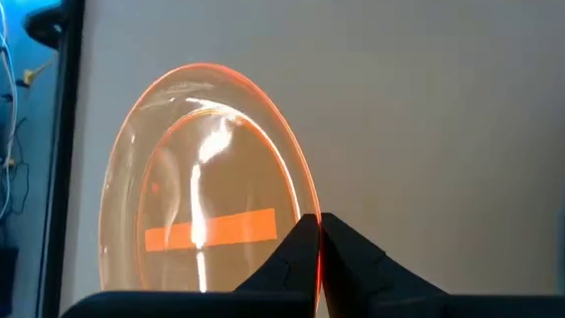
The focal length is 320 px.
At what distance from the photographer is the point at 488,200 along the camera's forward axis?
16.1cm

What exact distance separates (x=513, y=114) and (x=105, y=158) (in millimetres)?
346

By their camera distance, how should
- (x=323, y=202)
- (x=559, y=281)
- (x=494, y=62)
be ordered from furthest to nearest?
1. (x=323, y=202)
2. (x=494, y=62)
3. (x=559, y=281)

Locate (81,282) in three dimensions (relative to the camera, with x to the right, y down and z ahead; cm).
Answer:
(-20.7, 12.7, 32.6)

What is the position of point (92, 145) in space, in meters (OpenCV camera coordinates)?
(-0.205, -0.014, 0.347)

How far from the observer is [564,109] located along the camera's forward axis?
0.492 feet

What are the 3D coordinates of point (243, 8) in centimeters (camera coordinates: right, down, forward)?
(-3.1, -12.0, 26.1)

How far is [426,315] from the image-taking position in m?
0.040

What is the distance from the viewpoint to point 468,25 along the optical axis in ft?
0.574

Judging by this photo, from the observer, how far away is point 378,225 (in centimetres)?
18.6

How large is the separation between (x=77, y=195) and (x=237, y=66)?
0.783 ft

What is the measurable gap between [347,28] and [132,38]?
0.234 metres

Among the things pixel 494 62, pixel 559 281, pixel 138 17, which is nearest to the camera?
pixel 559 281

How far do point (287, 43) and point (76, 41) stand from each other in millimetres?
298

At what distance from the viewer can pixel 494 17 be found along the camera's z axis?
6.65 inches

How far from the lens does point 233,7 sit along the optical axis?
26.7 cm

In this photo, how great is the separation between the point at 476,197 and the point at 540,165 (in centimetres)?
3.2

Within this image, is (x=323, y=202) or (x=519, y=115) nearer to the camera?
(x=519, y=115)

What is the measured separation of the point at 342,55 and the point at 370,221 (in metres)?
0.108

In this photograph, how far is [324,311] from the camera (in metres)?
0.194

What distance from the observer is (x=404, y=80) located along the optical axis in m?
0.189

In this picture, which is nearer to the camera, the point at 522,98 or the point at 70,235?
the point at 522,98

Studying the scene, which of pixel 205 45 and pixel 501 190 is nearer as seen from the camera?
pixel 501 190
